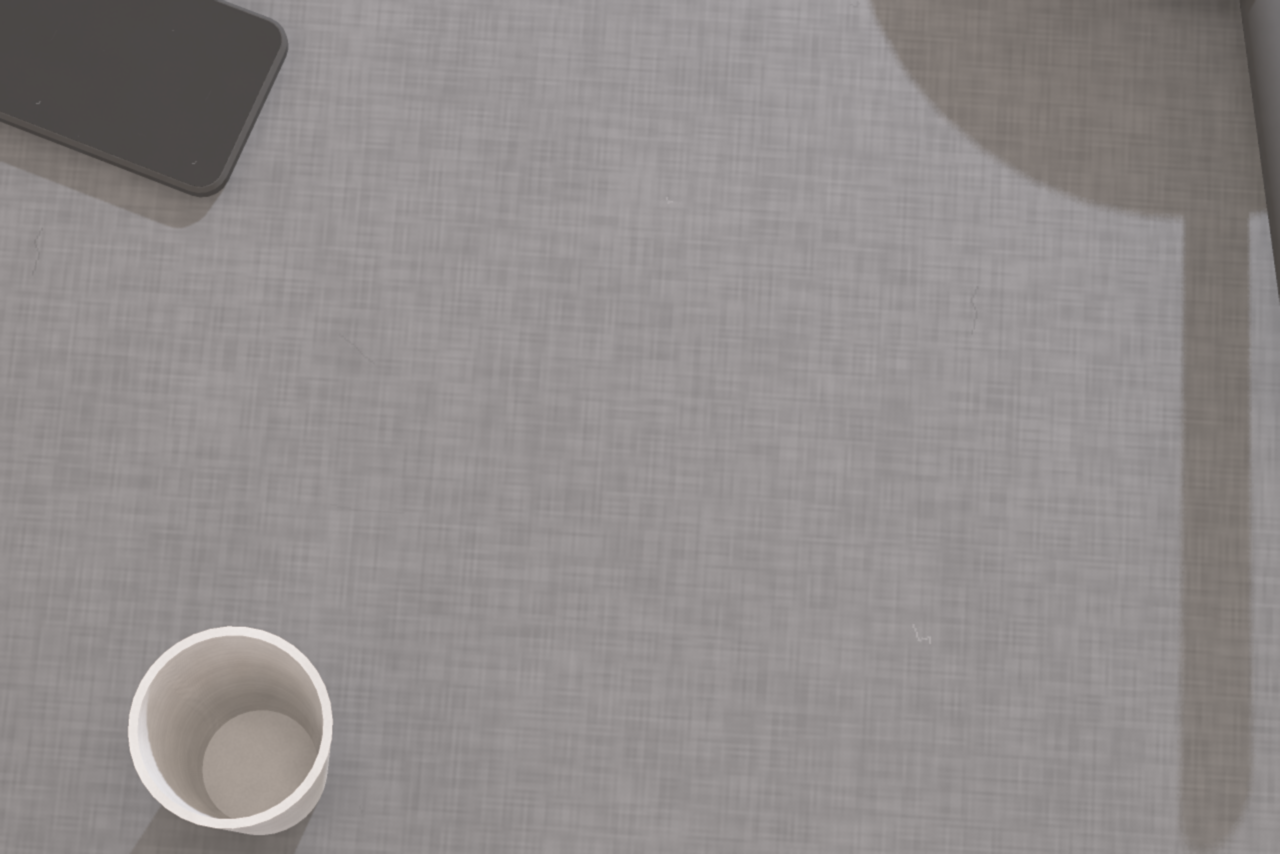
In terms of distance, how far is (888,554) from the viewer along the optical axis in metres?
1.13

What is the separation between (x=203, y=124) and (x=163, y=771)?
0.26 metres

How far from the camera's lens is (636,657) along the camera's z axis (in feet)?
3.68

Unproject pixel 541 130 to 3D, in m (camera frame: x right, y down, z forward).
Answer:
(-0.038, -0.114, 1.177)

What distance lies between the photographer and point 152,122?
1.17 m

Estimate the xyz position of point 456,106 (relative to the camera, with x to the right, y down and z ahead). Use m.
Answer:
(-0.071, -0.123, 1.180)

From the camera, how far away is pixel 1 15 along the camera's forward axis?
3.873ft

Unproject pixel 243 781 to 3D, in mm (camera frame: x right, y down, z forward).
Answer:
(-143, 128, 1106)

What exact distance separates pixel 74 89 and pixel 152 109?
31 mm

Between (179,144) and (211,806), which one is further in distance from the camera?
(179,144)

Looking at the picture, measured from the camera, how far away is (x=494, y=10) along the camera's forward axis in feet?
3.90

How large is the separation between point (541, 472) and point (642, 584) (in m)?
0.06

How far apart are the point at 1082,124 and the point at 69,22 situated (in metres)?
0.39

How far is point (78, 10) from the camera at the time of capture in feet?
3.88

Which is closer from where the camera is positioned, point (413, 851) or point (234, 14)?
point (413, 851)

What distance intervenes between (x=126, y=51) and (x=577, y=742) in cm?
31.8

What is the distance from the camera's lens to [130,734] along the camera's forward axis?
1.02 metres

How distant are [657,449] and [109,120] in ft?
0.80

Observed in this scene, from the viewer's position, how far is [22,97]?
1172 mm

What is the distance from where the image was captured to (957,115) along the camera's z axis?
1.18m
